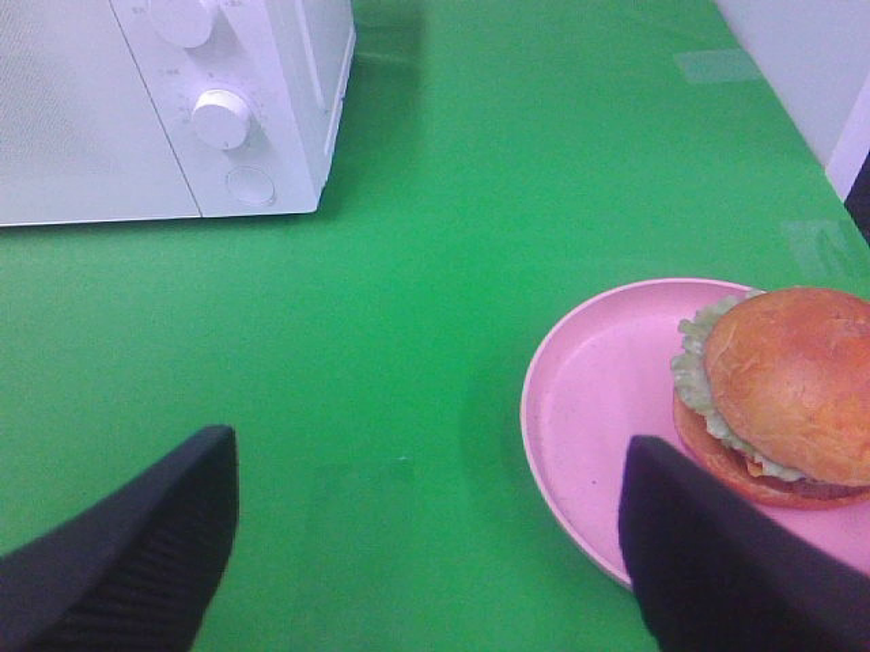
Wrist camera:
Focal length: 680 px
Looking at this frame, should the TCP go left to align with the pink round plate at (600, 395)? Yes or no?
no

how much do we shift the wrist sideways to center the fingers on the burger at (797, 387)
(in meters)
0.157 m to the right or so.

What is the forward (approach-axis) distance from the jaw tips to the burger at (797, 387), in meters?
0.156 m or so.

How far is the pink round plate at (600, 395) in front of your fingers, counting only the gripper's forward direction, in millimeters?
Roughly 256 mm ahead of the tips.

